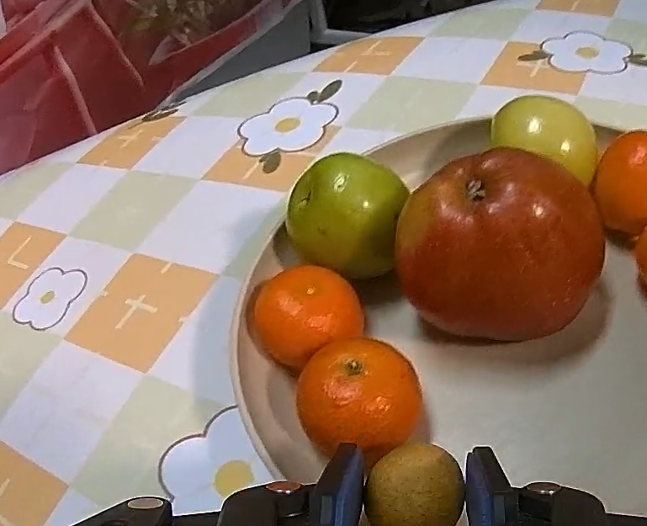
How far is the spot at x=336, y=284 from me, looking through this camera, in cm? 21.0 cm from the camera.
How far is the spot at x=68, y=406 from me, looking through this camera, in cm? 24.0 cm from the camera.
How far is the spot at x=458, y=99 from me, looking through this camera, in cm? 32.5 cm from the camera.
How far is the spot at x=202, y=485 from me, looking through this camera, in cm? 20.3 cm from the camera.
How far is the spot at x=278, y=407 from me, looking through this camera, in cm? 19.4 cm from the camera.
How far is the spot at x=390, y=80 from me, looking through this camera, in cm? 35.3 cm from the camera.
